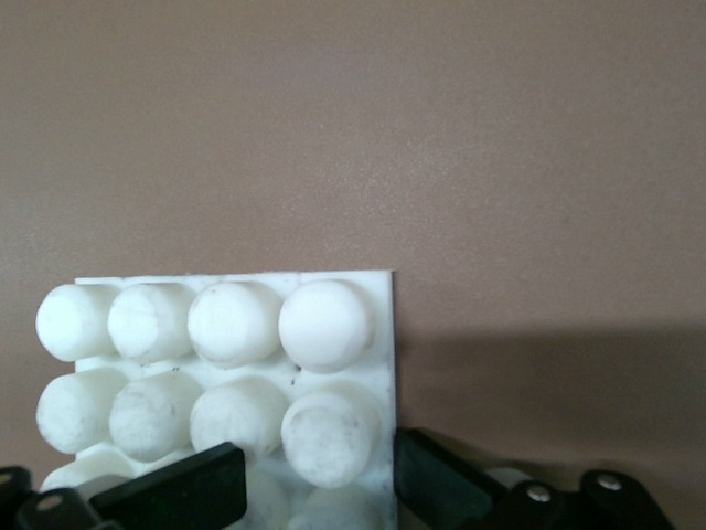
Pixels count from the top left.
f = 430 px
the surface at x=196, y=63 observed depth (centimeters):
16.5
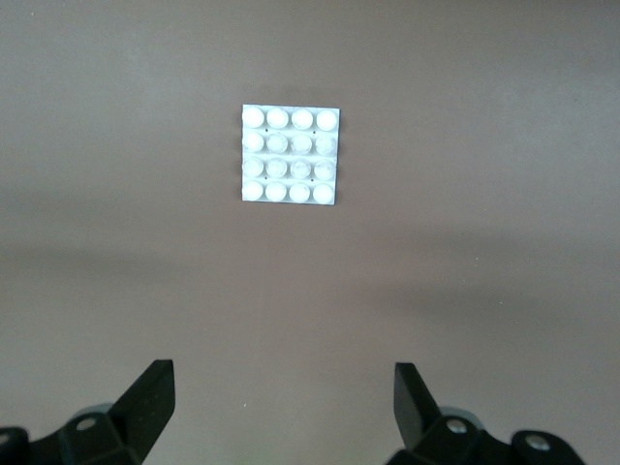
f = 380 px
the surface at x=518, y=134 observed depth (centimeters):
49.4
